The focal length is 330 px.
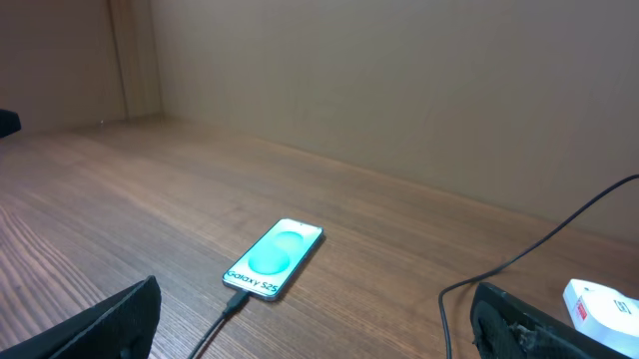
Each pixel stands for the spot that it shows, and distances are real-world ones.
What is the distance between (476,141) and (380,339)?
403 millimetres

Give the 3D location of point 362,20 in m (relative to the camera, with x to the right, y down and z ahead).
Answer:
(0.087, -0.296, 0.603)

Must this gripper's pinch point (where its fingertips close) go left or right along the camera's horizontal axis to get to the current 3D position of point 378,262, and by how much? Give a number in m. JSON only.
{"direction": "right", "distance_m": 0.079}

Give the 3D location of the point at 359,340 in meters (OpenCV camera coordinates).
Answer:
(0.041, 0.151, 0.301)

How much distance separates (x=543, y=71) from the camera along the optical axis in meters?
0.481

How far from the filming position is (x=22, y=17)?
712 mm

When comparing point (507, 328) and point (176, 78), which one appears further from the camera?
point (176, 78)

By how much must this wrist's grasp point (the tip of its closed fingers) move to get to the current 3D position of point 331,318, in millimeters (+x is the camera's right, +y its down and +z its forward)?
(16, 105, 227)

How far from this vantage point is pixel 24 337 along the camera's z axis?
282mm

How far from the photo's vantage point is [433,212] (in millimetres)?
535

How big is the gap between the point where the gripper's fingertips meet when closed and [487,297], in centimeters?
4.7

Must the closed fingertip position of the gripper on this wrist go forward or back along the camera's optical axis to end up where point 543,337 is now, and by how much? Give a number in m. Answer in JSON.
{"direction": "back", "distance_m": 0.029}

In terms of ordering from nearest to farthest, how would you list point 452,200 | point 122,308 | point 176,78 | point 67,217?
point 122,308 → point 67,217 → point 452,200 → point 176,78

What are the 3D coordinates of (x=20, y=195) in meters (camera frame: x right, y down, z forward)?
(-0.460, 0.027, 0.499)

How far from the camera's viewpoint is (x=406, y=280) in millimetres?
380

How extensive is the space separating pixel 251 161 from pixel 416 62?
379mm

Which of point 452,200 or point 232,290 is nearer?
point 232,290

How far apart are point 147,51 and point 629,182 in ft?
3.724

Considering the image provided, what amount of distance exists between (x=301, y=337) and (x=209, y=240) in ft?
0.628

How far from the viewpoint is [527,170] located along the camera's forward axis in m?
0.534

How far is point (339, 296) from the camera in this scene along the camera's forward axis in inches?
13.75

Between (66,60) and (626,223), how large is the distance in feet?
3.887

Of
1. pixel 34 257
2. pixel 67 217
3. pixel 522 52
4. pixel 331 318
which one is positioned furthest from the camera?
pixel 522 52

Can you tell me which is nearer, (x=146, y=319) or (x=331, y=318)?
(x=146, y=319)

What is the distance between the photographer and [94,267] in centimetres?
36.6

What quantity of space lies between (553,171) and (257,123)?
0.632m

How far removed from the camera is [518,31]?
483 millimetres
